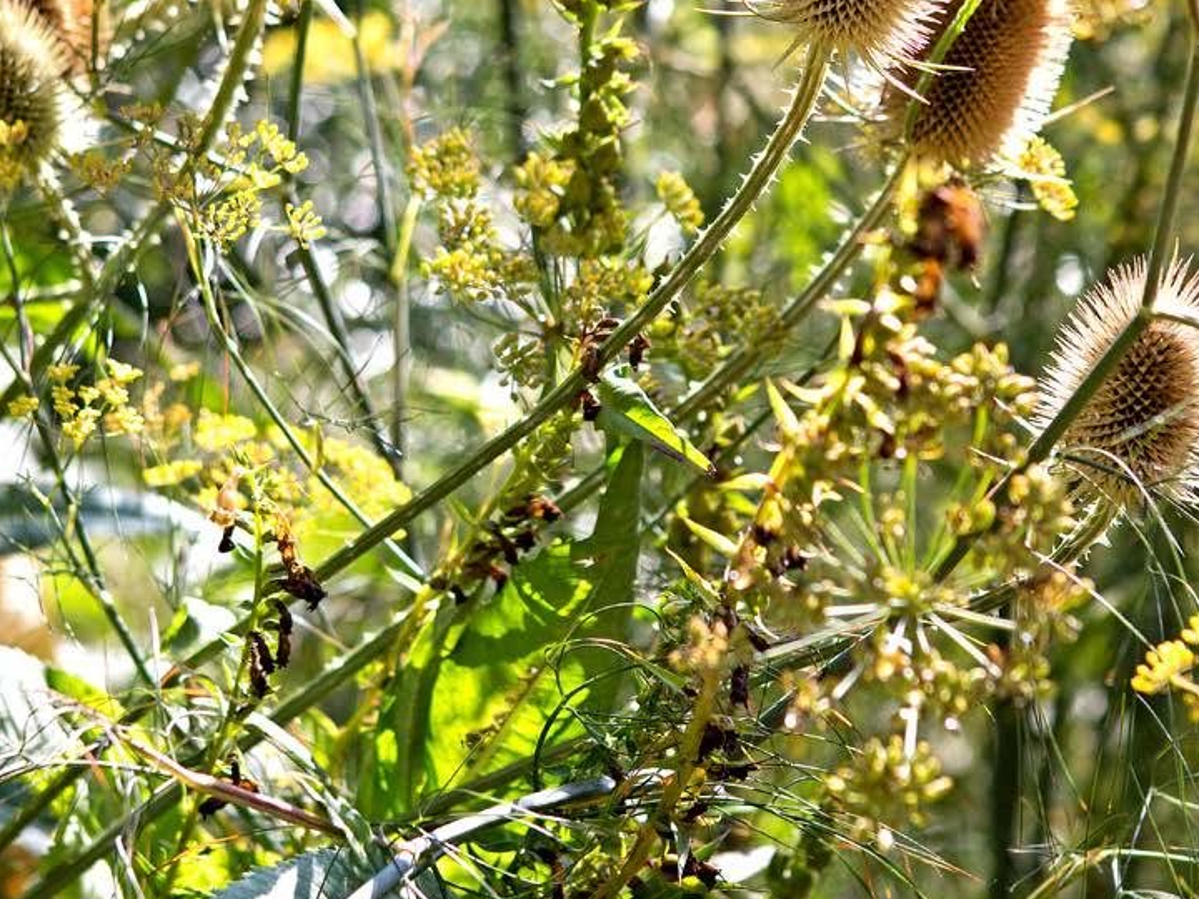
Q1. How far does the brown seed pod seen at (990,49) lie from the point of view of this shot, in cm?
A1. 80.3 centimeters

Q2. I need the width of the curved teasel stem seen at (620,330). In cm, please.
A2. 0.5 centimeters

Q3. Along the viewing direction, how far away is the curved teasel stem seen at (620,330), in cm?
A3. 75.5 centimeters

